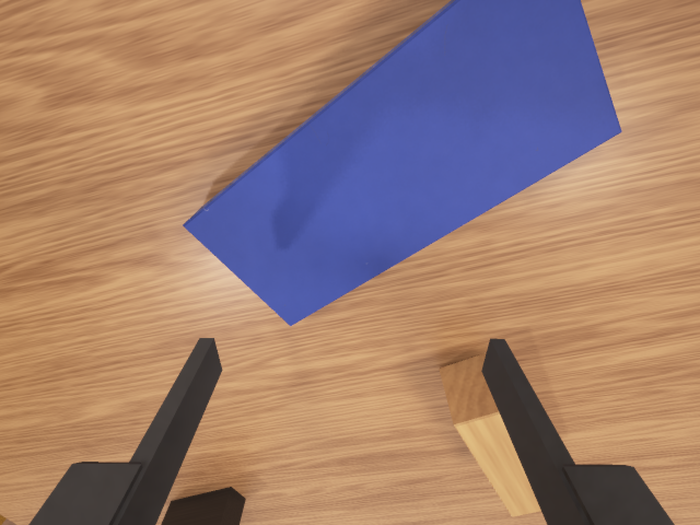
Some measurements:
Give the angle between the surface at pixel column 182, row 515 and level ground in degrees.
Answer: 90
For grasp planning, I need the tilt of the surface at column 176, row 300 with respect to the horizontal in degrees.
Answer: 0
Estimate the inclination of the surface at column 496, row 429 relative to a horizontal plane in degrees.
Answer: 0
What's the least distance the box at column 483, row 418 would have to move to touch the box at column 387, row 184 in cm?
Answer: 8.6
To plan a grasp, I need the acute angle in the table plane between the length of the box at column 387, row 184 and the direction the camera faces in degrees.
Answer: 52
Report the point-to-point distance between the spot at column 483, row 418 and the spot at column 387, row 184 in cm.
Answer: 12.3
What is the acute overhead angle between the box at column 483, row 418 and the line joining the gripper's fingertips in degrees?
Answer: 61
